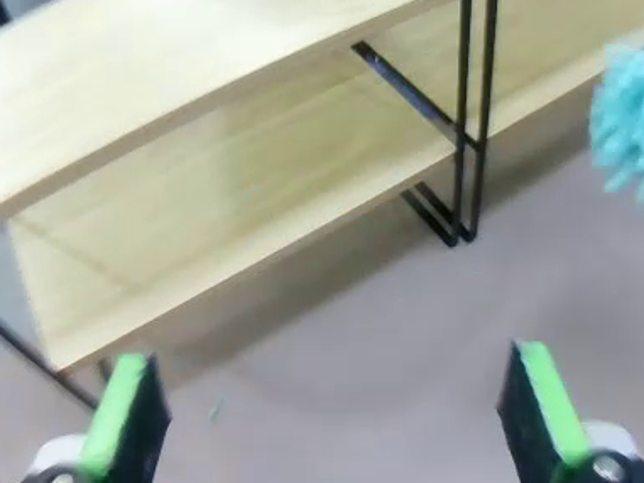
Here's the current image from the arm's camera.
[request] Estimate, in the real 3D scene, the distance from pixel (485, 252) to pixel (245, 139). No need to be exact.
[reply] ~29cm
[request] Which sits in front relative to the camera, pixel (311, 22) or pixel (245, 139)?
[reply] pixel (311, 22)
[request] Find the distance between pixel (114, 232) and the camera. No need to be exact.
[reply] ~55cm
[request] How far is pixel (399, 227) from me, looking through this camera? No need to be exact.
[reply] ~69cm
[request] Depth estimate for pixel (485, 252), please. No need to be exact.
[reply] ~66cm
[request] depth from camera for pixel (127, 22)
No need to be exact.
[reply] ~42cm
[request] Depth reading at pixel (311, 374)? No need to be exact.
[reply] ~62cm
